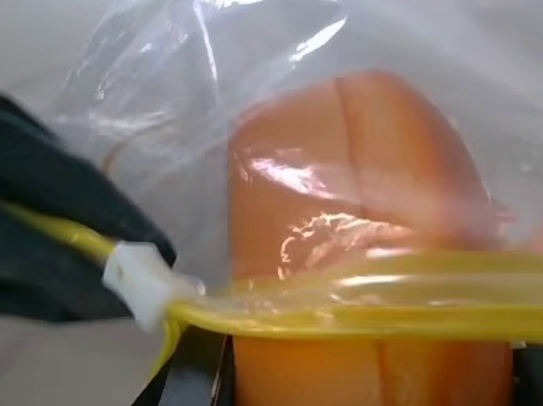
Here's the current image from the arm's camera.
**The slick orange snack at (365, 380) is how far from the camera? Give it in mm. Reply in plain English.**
The z-distance from the camera to the slick orange snack at (365, 380) is 60 mm.

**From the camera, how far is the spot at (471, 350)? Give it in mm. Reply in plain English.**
The spot at (471, 350) lies at roughly 62 mm from the camera.

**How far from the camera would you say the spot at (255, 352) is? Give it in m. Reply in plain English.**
From where the picture was taken, the spot at (255, 352) is about 0.065 m away.

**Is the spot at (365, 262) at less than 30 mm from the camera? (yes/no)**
No

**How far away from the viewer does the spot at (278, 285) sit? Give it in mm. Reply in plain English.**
From the lens, the spot at (278, 285) is about 69 mm away.

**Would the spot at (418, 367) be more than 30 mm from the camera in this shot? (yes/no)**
Yes

